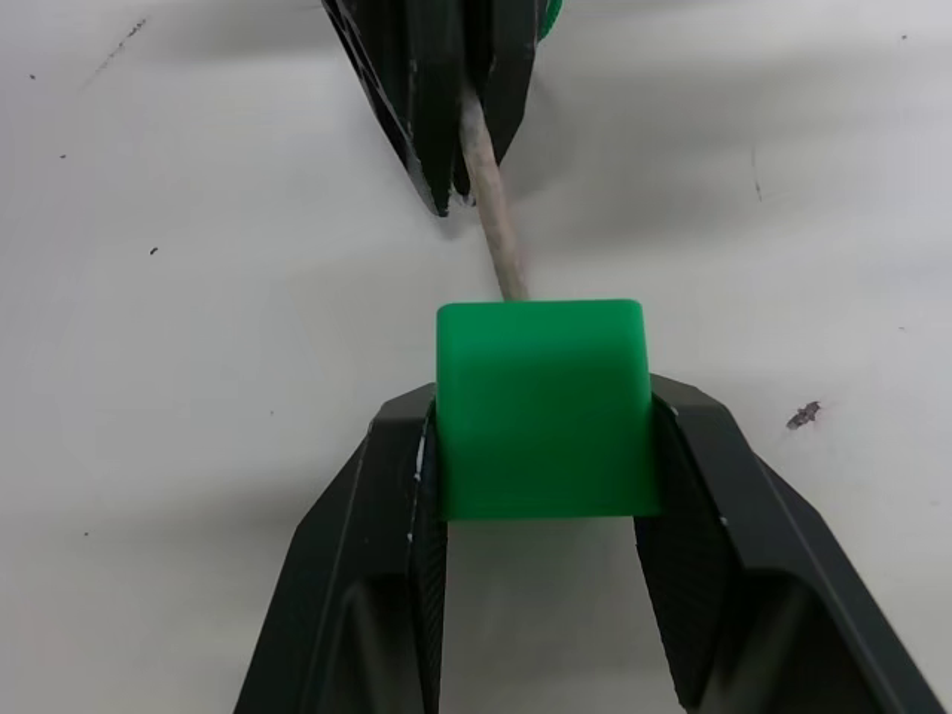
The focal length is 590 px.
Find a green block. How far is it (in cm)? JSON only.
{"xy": [542, 409], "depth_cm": 7.7}
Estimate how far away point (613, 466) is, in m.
0.07
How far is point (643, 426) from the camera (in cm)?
7.6
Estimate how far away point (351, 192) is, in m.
0.11
